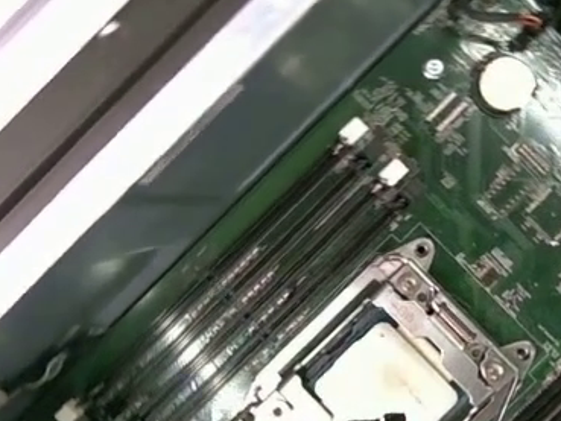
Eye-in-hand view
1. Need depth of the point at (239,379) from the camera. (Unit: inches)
Roughly 9.3 inches from the viewpoint.
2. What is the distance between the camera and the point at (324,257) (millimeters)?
231 millimeters.
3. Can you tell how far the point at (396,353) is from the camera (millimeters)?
I'd estimate 222 millimeters.
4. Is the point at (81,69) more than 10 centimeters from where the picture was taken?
no
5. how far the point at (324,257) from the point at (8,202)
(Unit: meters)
About 0.154 meters.
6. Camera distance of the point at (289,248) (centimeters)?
It's roughly 23.3 centimeters from the lens.
